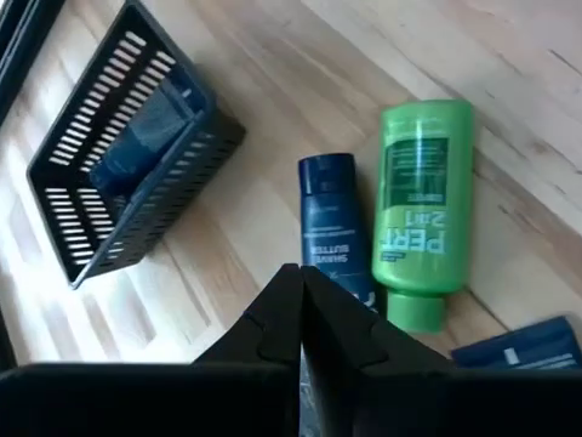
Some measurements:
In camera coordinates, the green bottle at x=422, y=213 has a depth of 6.6 inches.
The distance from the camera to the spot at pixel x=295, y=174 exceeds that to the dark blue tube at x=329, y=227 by 1.5 inches.
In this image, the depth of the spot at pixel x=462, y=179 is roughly 6.6 inches.
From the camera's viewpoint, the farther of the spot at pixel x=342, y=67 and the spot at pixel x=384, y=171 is the spot at pixel x=342, y=67.
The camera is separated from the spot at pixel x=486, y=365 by 6.6 inches.
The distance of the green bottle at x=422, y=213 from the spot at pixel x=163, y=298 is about 7.4 inches.
